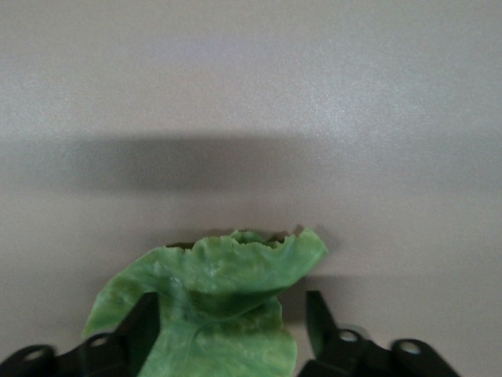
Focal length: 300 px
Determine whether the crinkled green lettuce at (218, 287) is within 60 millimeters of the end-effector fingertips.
yes
